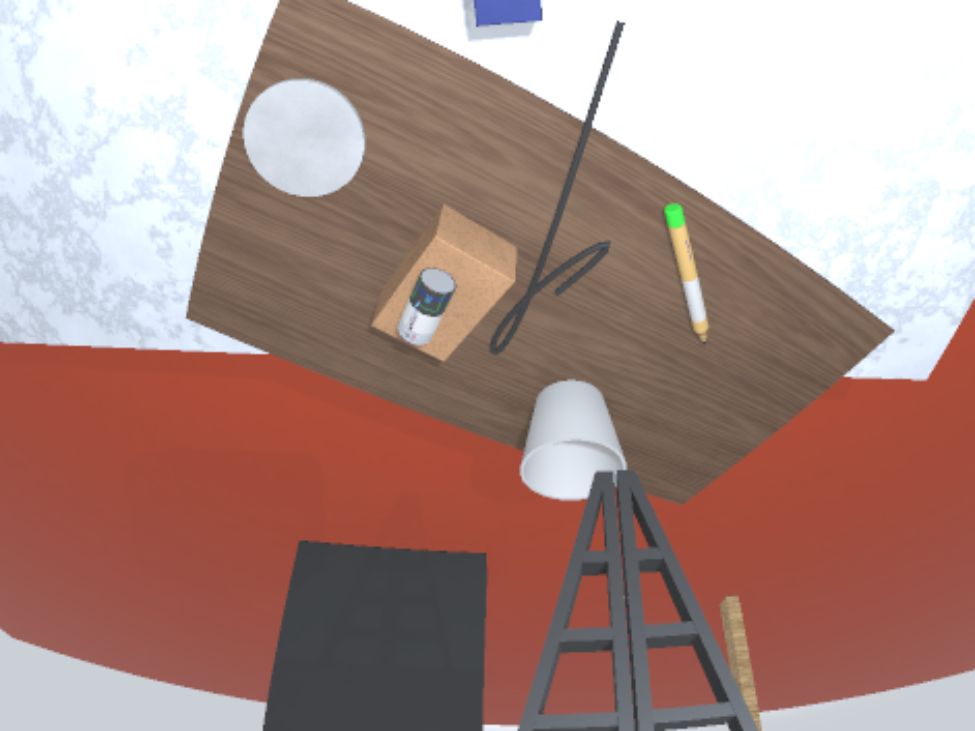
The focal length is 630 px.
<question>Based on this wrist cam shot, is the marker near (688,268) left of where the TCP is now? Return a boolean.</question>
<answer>false</answer>
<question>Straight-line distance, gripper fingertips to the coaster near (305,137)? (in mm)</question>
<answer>358 millimetres</answer>
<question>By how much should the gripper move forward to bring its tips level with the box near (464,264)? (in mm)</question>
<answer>267 millimetres</answer>
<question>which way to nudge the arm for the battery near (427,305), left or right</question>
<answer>left</answer>
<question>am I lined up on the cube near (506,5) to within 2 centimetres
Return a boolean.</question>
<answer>false</answer>
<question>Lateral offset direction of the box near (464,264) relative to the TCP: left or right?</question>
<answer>left</answer>
